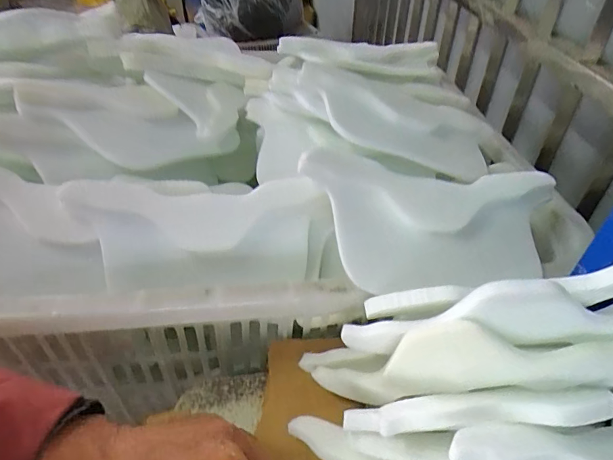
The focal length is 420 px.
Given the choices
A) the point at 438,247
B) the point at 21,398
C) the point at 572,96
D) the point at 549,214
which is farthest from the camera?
the point at 572,96

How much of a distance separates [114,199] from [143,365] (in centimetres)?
19.5

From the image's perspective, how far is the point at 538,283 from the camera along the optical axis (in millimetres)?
295

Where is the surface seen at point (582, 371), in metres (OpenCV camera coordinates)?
(0.201, 0.103, 0.305)

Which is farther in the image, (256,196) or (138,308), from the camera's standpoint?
(256,196)

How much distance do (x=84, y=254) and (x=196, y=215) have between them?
11.4cm

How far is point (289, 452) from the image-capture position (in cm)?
36.1

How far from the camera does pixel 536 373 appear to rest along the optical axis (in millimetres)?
308

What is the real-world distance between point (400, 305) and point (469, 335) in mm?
57

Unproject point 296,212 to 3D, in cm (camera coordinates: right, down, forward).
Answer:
(-1.0, -1.7, 41.5)

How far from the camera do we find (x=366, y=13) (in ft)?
5.264

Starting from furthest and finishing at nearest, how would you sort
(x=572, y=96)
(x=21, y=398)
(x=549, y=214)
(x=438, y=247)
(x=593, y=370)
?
(x=572, y=96), (x=549, y=214), (x=438, y=247), (x=593, y=370), (x=21, y=398)

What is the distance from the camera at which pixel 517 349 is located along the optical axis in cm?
30.8

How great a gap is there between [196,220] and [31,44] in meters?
0.386

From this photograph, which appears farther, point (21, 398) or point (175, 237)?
point (175, 237)

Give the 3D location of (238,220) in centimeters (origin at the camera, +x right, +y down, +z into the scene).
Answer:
(-6.7, -1.0, 41.1)

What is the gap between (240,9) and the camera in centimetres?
145.8

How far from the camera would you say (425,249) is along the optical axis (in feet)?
1.323

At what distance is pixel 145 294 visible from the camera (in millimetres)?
352

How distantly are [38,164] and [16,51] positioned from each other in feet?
0.778

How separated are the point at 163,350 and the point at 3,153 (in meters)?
0.259

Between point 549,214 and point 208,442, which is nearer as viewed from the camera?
point 208,442

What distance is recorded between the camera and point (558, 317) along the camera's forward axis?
0.296m
